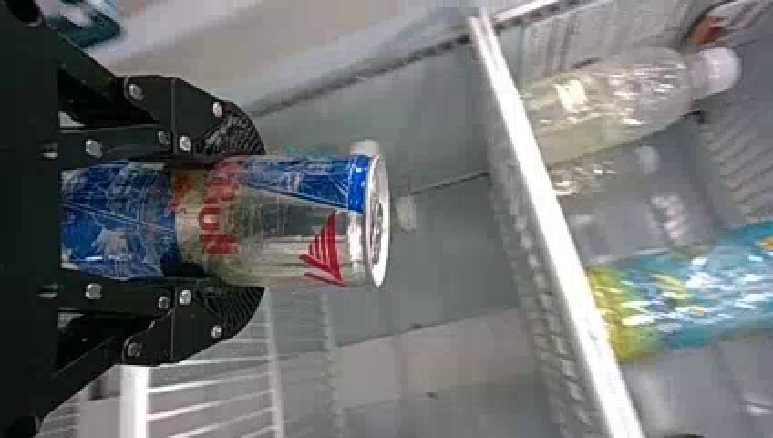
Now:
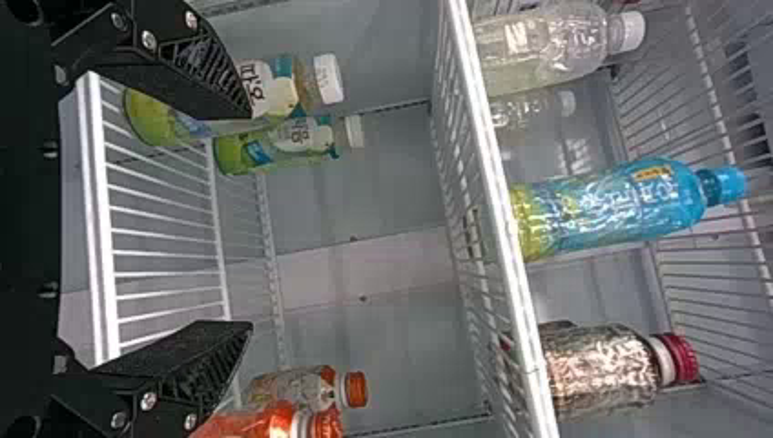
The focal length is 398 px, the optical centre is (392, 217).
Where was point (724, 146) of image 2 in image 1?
out of view
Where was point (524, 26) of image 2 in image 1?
[579, 84]
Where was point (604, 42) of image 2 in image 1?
[685, 87]
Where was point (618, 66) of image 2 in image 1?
[707, 111]
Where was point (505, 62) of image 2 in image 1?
[563, 125]
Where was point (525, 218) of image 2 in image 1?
[614, 307]
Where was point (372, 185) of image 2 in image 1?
[434, 266]
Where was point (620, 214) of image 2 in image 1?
[750, 298]
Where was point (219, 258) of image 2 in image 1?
[271, 357]
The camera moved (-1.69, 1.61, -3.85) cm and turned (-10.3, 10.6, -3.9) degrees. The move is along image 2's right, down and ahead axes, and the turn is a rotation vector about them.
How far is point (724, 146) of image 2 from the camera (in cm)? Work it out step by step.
In image 1: out of view, so can't triangulate
Estimated depth ~ 42.4 cm
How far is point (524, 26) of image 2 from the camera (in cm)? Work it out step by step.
In image 1: (579, 84)
Lens distortion: small
Without the rotation = (579, 84) rotated by (10.3, -10.6, 3.9) degrees = (516, 22)
Shift in x = 516 - 524 = -8 px, too small to triangulate
Estimated depth ~ 30.8 cm
